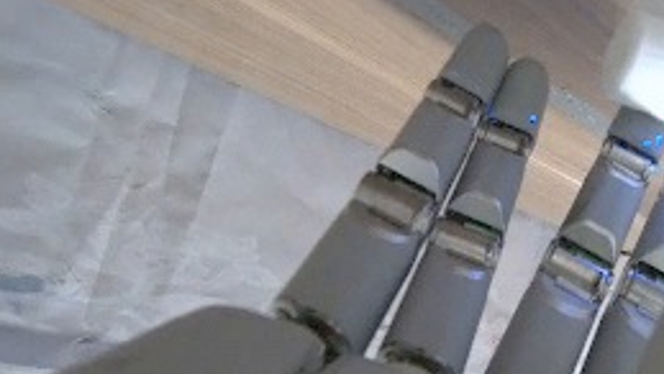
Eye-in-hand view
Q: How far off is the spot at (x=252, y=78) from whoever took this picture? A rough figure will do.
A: 44 centimetres
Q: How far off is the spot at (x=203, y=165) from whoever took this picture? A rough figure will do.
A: 46 centimetres
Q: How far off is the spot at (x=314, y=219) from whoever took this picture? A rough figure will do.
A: 49 centimetres
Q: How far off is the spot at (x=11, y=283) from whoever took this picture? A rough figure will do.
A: 41 centimetres
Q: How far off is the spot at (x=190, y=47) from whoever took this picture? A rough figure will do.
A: 42 centimetres
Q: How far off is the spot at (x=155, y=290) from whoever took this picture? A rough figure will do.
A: 44 centimetres
